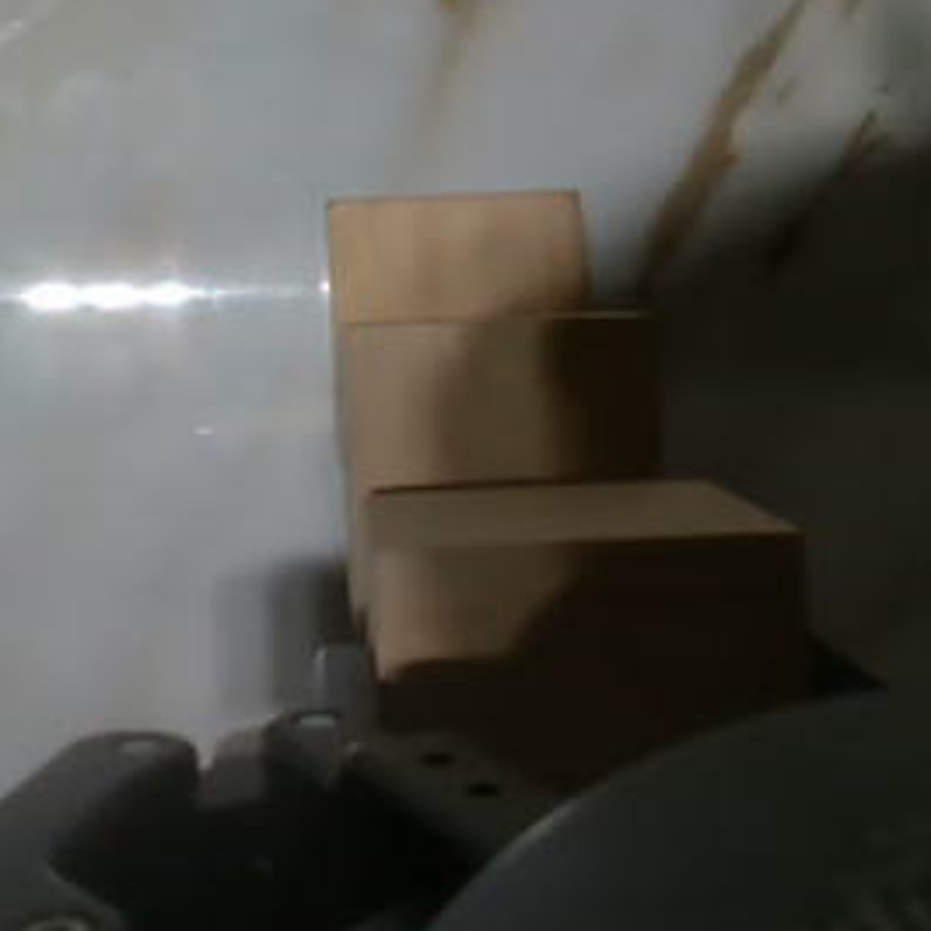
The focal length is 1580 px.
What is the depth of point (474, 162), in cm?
34.3
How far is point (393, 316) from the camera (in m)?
0.294
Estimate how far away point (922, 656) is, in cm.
34.1
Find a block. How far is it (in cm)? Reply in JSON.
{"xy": [463, 257], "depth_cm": 29.5}
